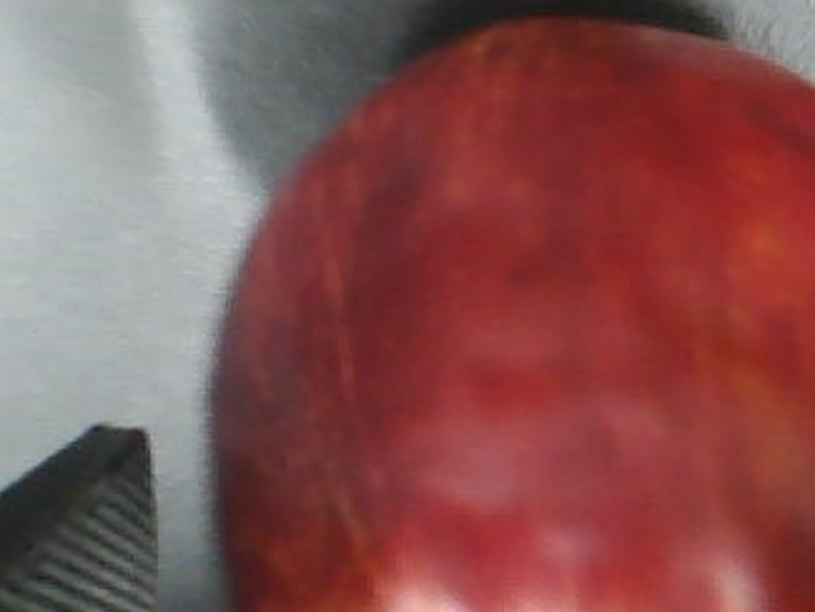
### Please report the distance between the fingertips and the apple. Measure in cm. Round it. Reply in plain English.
The straight-line distance between the gripper tips and the apple is 3 cm.

